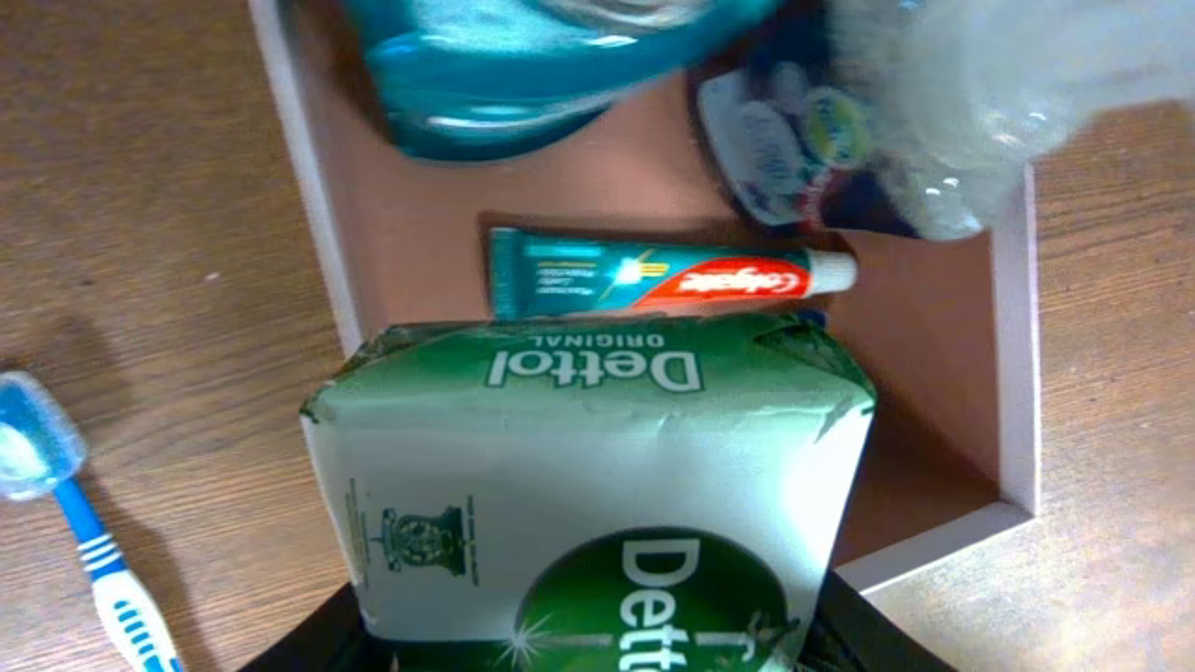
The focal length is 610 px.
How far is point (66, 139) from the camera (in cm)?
18.9
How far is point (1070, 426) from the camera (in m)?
0.327
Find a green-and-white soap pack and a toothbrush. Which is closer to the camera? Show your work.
Green-and-white soap pack: at (587, 473), depth ~ 5.9 cm
Toothbrush: at (43, 448), depth ~ 18.5 cm
Compare the depths: 5.9 < 18.5
Closer to the camera: green-and-white soap pack
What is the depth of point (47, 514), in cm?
20.2
